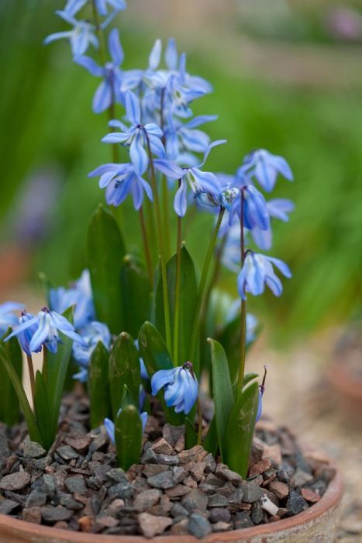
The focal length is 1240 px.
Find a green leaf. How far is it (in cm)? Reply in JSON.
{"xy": [58, 371], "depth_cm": 50.0}
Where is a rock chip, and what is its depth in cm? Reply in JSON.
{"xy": [153, 524], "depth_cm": 44.9}
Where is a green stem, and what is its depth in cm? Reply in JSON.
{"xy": [161, 248], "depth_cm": 48.1}
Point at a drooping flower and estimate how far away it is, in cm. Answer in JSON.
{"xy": [108, 74], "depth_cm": 52.9}
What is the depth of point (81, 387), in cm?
56.8
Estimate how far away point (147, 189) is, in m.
0.482
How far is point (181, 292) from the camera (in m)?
0.504
